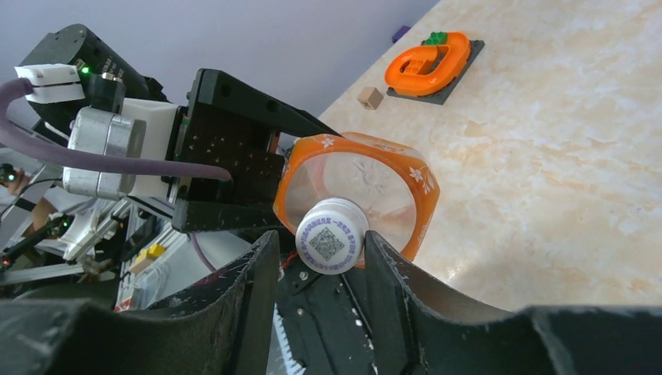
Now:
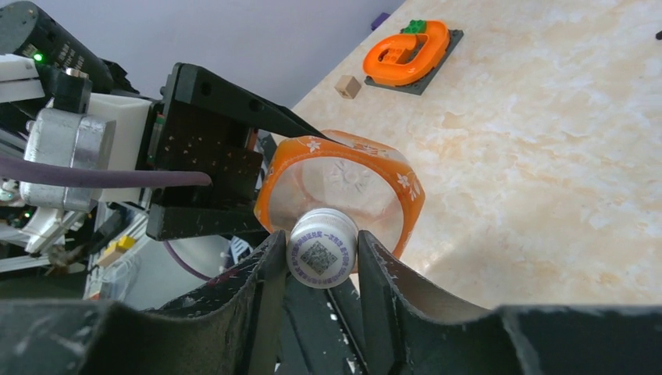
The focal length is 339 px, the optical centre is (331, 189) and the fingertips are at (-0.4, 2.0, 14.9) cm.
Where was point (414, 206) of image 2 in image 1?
[428, 200]
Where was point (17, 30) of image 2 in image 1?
[69, 47]
